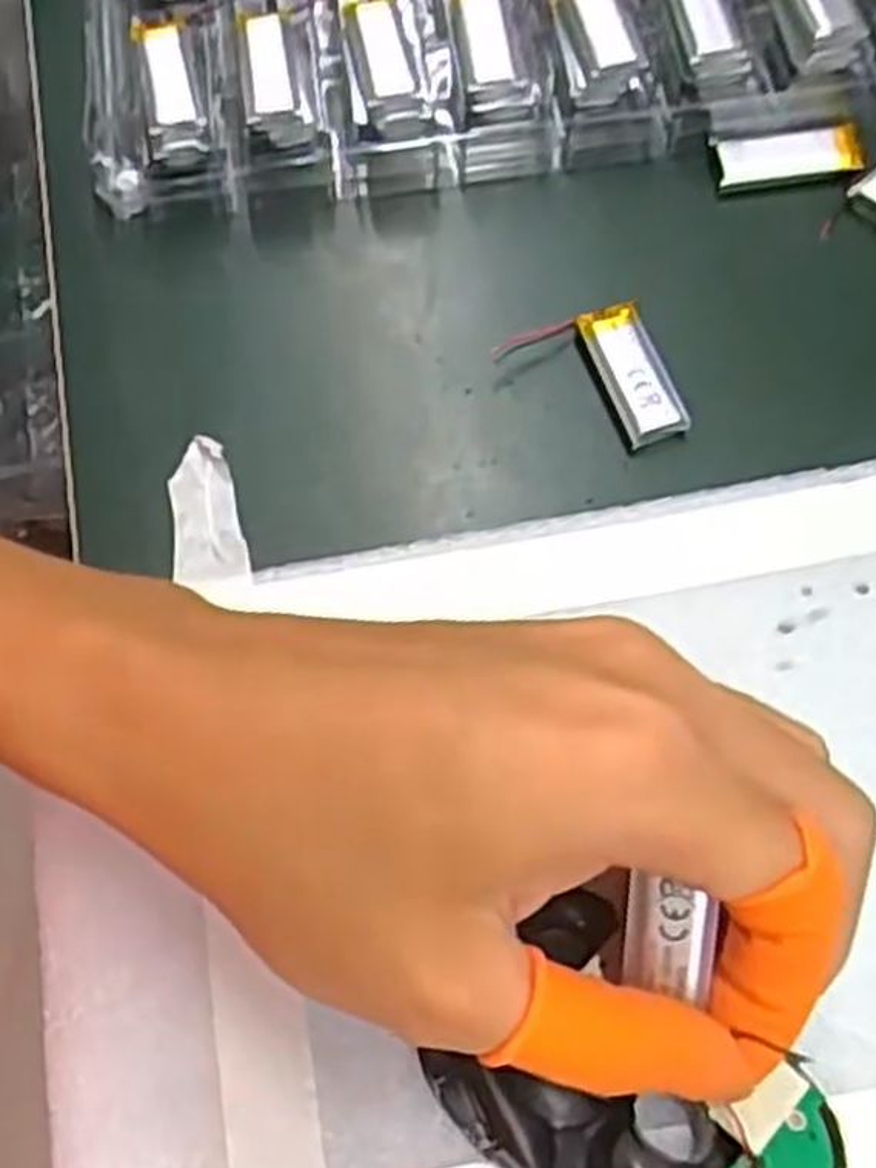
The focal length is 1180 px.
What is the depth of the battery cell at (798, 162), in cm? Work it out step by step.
Edge pixels: (719, 168), (862, 147)
Real size ≈ 4.1 cm
Apparent size = √((862 − 719)² + (168 − 147)²) = 145 px
Distance = focal length × real size ÷ apparent size = 1180 × 4.1 ÷ 145 = 33.4 cm
